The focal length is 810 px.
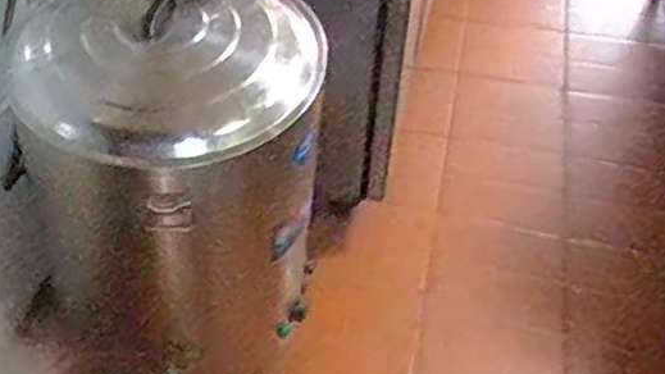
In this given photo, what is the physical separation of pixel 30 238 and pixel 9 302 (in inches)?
5.18

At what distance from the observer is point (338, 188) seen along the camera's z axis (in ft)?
6.530

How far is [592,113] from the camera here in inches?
92.78

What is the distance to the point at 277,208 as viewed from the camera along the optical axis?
1.528m

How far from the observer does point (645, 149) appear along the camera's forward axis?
6.604 ft

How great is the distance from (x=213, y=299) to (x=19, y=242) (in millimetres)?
398

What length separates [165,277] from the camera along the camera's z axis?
1554 mm

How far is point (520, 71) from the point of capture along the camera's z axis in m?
2.874

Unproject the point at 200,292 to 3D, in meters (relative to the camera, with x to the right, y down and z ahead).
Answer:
(-0.264, 0.210, 1.586)

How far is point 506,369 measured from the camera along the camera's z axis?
75.76 inches

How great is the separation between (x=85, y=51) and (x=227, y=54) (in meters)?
0.241

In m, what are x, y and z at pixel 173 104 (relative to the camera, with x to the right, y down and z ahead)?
(-0.247, -0.128, 1.225)

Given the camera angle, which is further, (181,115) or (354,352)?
(354,352)

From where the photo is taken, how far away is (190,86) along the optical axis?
1230mm

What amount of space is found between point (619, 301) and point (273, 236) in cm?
78.9

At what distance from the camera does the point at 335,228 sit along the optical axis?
199.6cm

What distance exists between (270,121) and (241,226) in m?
0.353

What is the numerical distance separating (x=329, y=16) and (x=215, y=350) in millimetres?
740

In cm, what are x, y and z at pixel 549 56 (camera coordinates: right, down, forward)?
(68.0, -42.5, 278.7)
